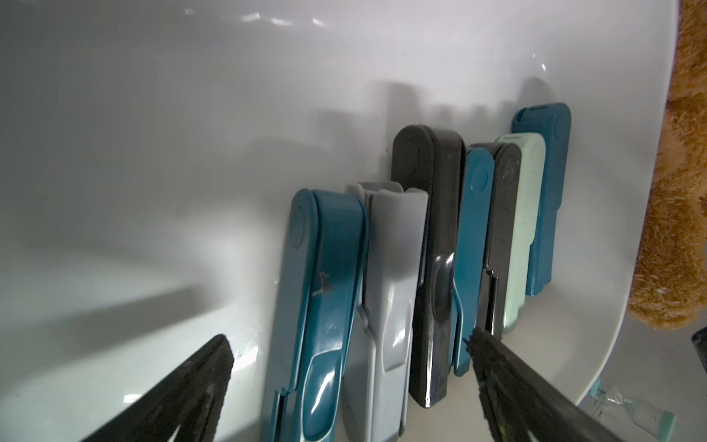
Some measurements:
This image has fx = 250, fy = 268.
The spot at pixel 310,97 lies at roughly 10.8 centimeters from the camera.
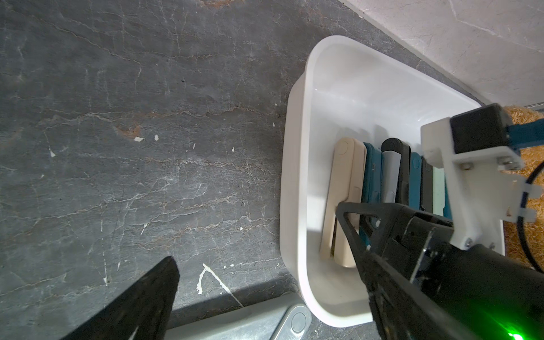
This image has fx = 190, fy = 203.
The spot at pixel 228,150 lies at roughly 20.5 centimeters from the camera.
